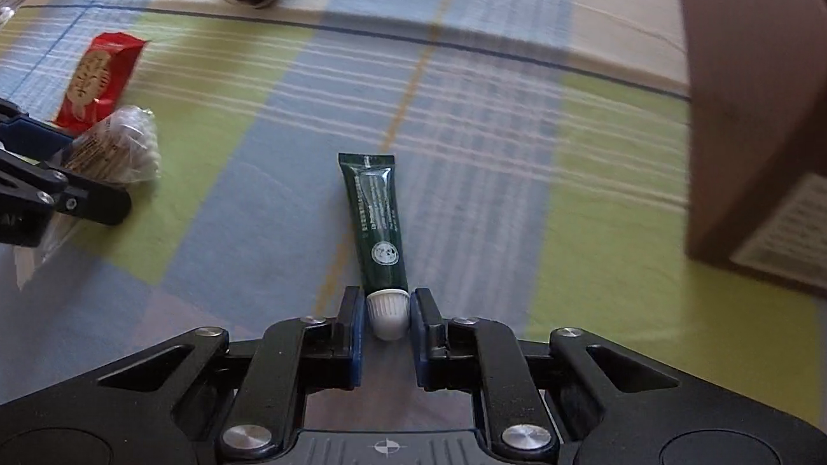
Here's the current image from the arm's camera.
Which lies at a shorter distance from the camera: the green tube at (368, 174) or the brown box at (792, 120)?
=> The brown box.
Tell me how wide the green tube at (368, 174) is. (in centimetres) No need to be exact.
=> 2 cm.
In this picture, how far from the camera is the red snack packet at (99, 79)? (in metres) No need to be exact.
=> 0.22 m.
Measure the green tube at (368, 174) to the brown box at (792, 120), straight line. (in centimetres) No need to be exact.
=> 15 cm.
